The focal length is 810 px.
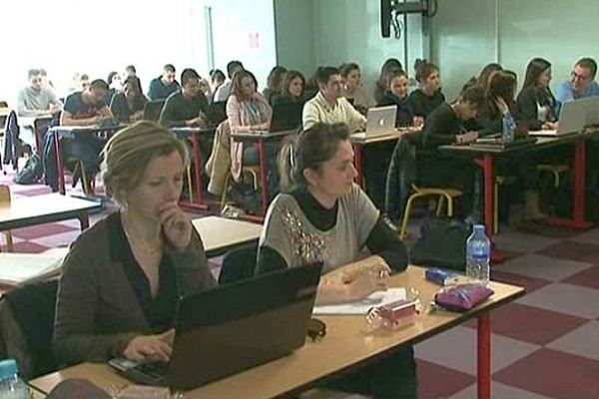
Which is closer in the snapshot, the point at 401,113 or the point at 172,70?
the point at 401,113

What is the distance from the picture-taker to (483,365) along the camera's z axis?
2.39m

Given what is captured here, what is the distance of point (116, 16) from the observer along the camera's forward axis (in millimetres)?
12164

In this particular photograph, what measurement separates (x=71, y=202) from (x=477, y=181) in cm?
282

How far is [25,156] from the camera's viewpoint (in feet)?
34.6

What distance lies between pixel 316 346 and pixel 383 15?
27.0ft

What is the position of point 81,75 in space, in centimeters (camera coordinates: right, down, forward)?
(-310, -177, 1153)

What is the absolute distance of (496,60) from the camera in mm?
9102

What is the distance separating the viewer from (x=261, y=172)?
6930 mm

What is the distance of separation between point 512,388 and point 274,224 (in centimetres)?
145

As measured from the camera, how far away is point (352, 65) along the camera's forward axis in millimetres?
9250

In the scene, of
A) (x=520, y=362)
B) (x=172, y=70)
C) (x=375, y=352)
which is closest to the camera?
(x=375, y=352)

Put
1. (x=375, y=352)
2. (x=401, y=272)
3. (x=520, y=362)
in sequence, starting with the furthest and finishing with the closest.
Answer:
(x=520, y=362) → (x=401, y=272) → (x=375, y=352)

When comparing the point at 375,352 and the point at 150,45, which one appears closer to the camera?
the point at 375,352

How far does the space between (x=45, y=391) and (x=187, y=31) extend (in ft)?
35.9

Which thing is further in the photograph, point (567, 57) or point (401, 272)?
point (567, 57)

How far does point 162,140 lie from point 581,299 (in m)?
3.09

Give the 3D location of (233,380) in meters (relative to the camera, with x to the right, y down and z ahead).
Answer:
(-0.15, 0.40, 1.78)

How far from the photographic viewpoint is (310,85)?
9.30m

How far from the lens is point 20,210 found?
4008 mm

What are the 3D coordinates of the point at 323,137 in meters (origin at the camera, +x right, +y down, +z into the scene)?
(0.08, -0.21, 2.69)

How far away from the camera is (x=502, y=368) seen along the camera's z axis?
3580 millimetres

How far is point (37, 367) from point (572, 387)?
2239 mm
